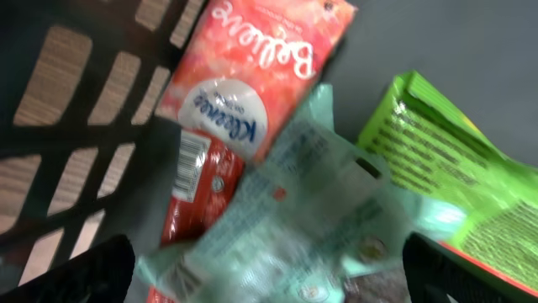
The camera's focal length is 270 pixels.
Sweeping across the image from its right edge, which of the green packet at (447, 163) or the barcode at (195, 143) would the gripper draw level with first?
The green packet
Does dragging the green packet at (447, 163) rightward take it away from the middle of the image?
Yes
